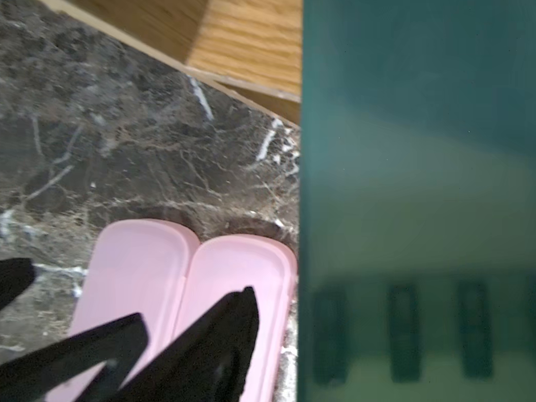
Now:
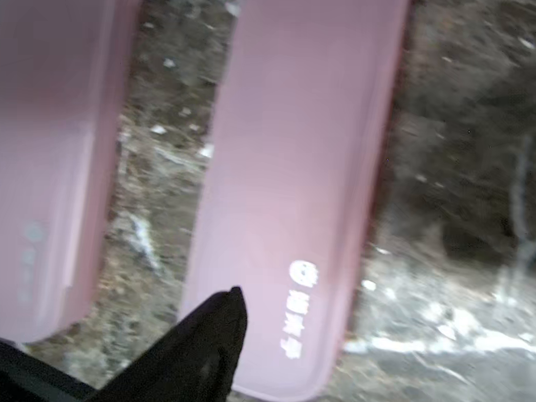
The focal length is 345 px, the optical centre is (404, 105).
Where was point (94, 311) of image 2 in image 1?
out of view
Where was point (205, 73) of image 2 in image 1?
hidden
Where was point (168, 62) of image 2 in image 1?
hidden
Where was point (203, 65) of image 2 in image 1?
hidden
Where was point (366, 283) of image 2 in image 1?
out of view
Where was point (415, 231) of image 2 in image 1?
out of view
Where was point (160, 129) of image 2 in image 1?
hidden
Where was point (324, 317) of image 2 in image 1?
out of view
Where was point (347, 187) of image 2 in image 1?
out of view
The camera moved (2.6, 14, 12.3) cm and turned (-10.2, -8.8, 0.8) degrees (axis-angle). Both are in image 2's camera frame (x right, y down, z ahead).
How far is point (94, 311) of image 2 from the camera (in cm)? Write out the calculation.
In image 1: out of view, so can't triangulate
Estimated depth ≈ 19.3 cm
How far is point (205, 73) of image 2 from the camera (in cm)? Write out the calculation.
In image 1: hidden, so can't triangulate
Estimated depth ≈ 18.2 cm
